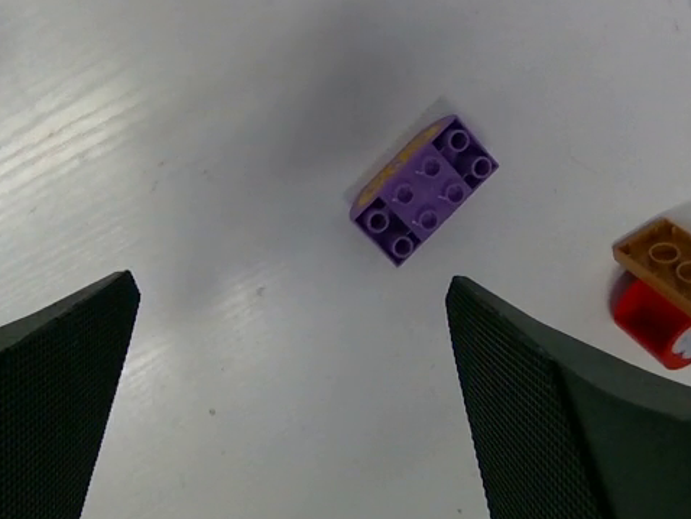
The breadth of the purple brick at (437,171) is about 3 cm.
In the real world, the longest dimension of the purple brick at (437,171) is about 6 cm.
